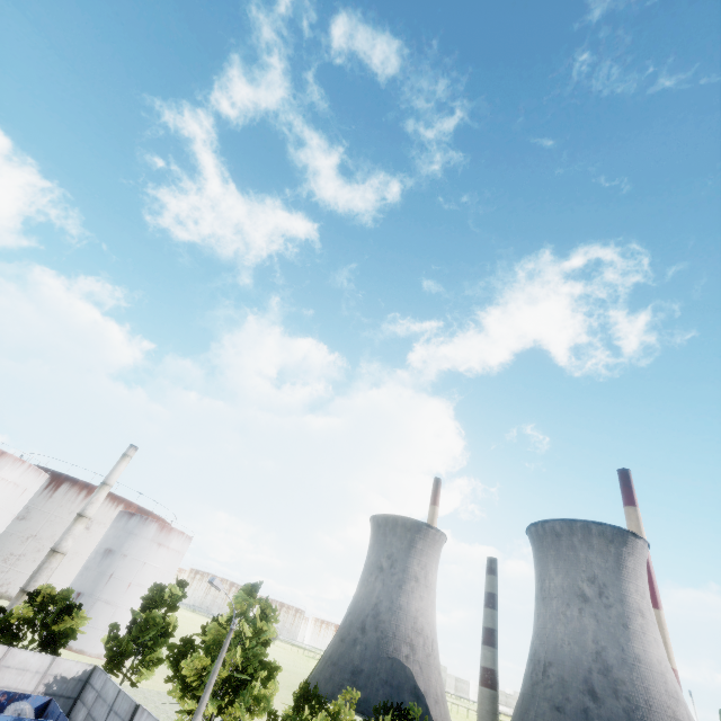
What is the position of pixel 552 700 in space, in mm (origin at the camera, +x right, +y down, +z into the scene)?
(33384, 59034, 62656)

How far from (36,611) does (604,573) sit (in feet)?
293

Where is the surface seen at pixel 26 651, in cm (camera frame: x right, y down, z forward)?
(-2240, 1953, 2417)

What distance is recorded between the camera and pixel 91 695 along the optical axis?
81.2ft

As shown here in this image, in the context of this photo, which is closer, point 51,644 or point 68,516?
point 51,644

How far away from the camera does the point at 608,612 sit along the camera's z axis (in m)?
68.0

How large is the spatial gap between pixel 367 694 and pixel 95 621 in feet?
198

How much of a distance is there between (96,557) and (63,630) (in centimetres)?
3243

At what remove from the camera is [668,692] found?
60406mm

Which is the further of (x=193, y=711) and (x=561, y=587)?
(x=561, y=587)

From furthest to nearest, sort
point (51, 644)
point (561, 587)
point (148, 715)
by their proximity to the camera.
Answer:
point (561, 587), point (51, 644), point (148, 715)

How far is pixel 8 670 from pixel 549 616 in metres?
84.8

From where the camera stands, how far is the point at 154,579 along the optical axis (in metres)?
55.6

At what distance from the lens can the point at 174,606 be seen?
102 feet

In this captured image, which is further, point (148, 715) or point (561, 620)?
point (561, 620)

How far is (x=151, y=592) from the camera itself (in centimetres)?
3047

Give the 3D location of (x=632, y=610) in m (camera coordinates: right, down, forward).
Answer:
(51.60, 47.33, 68.38)

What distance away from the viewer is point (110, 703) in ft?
74.9

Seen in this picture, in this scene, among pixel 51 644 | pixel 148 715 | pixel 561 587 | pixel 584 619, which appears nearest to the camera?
pixel 148 715

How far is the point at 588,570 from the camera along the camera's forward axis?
240ft

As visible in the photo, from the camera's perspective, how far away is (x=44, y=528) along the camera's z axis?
7569 cm

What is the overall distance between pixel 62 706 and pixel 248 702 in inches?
589

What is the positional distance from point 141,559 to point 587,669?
253 feet
